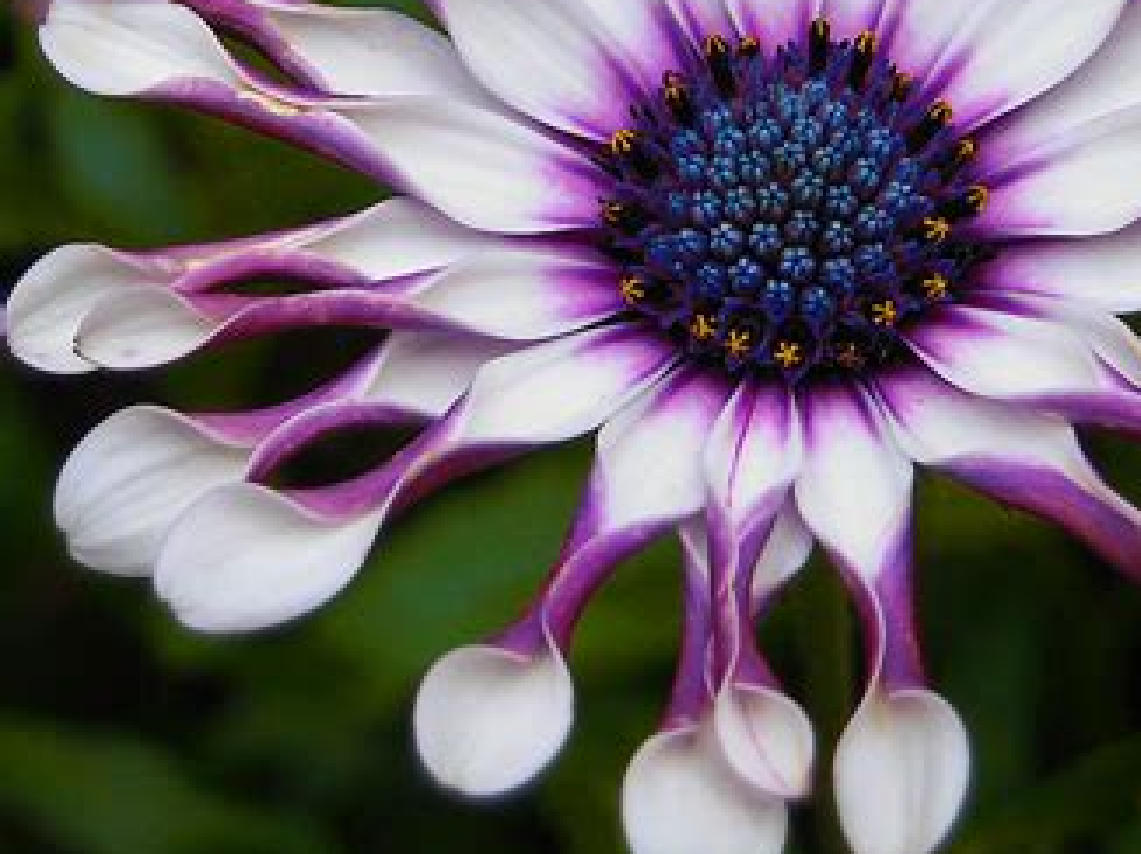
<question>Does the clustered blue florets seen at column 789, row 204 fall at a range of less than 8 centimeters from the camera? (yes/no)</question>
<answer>no</answer>
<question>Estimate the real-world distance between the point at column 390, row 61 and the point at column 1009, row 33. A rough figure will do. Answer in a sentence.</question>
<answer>Measured point to point, the point at column 390, row 61 and the point at column 1009, row 33 are 2 centimeters apart.</answer>
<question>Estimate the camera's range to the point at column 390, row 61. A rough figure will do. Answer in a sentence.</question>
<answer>The distance between the lens and the point at column 390, row 61 is 17 centimeters.</answer>
